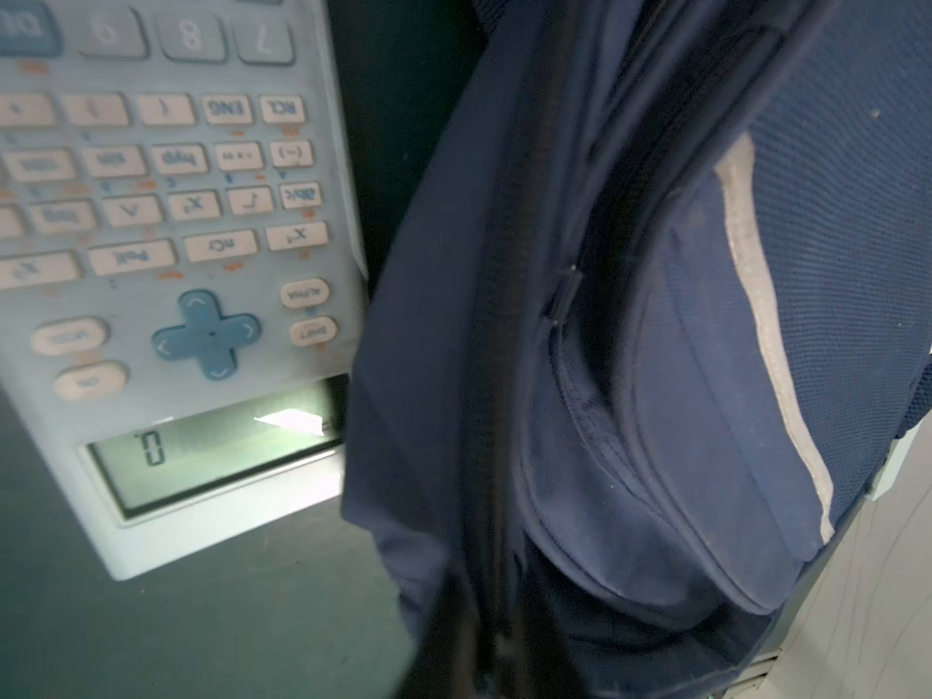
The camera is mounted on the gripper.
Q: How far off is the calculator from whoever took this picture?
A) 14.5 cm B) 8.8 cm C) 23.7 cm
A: B)
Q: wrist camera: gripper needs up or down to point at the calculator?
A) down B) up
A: B)
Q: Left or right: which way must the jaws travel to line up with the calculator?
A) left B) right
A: A)
